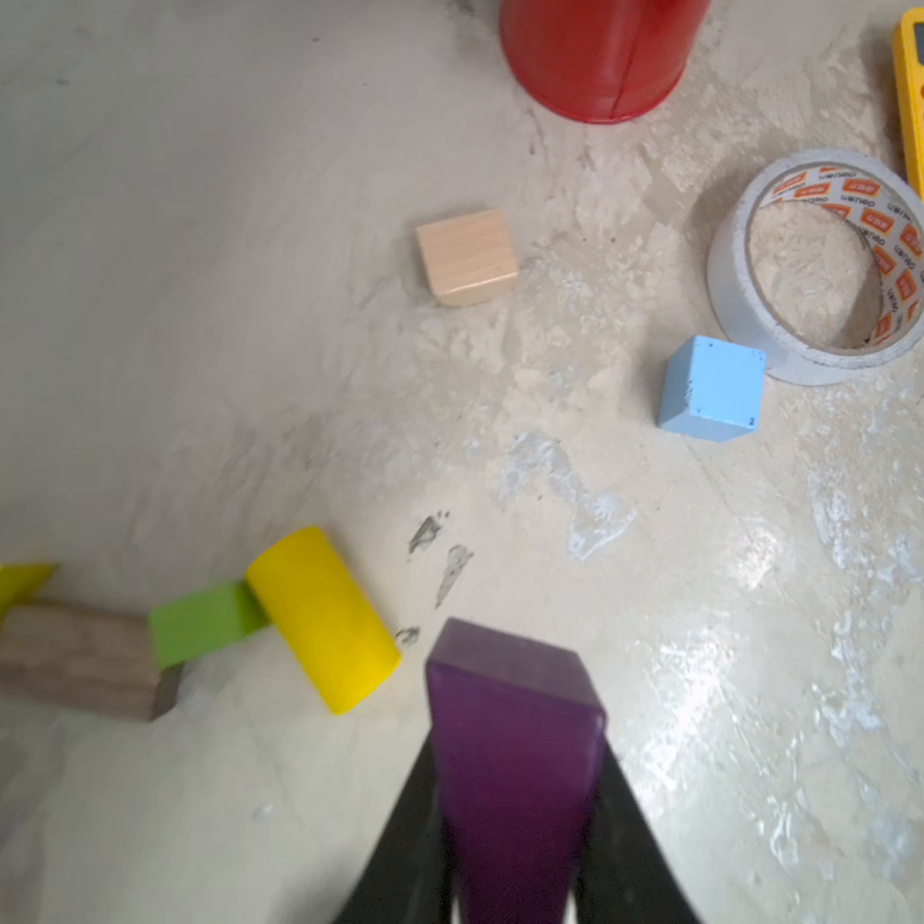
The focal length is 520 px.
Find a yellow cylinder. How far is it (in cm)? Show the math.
Location: (321, 620)
Endpoints: (275, 544), (374, 691)
Size in pixels = sqrt((374 - 275)^2 + (691 - 544)^2) = 177 px
Real size ≈ 5.7 cm
Distance from the camera = focal length * real size / size in pixels = 520 * 5.7 / 177 = 16.7 cm
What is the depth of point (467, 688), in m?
0.068
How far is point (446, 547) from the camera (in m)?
0.205
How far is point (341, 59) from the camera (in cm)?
22.4
